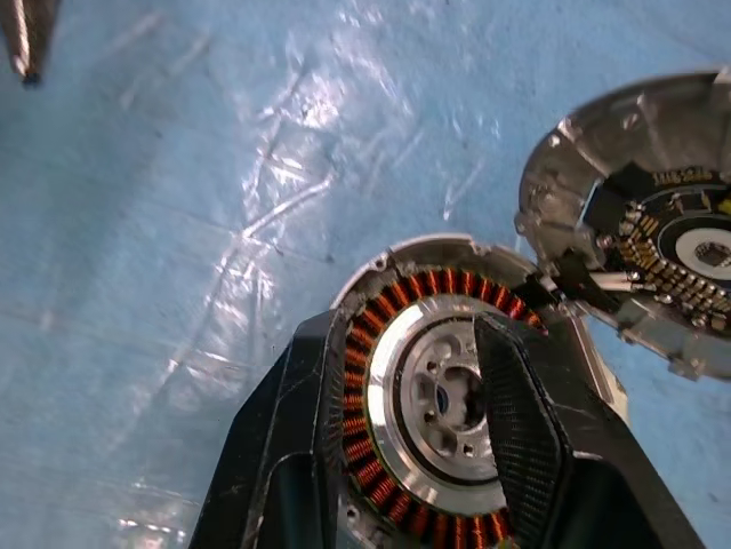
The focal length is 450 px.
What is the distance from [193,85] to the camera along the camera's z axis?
0.166 m

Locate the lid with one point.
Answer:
(641, 217)

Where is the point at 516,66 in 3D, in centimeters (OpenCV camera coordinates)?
(8.1, -10.9, 23.4)

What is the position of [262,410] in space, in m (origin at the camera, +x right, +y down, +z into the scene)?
(-0.015, 0.020, 0.067)

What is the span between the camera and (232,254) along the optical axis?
0.490ft

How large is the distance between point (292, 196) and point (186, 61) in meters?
0.066

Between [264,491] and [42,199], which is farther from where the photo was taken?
[42,199]

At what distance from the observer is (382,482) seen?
0.105 metres

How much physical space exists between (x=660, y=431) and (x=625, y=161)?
0.141 meters

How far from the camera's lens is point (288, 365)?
0.074 meters

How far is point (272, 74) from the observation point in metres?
0.179

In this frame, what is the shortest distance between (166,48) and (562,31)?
0.221 metres

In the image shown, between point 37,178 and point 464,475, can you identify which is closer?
point 464,475

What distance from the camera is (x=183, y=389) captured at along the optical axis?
0.132 m

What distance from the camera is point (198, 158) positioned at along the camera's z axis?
15.7 cm

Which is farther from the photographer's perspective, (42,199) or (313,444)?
(42,199)

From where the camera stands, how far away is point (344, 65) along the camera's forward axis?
19.3 cm

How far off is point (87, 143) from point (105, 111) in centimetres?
1.4
